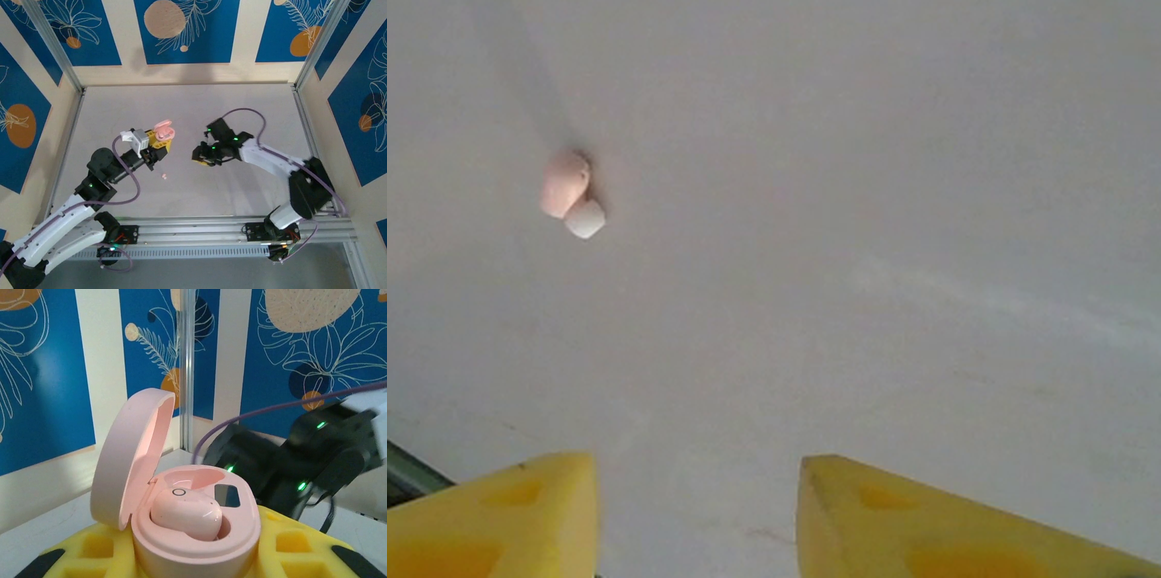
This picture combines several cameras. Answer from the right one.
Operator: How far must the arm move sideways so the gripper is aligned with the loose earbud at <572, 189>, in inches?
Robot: 1.5 to the left
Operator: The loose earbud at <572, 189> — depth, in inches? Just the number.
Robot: 9.6
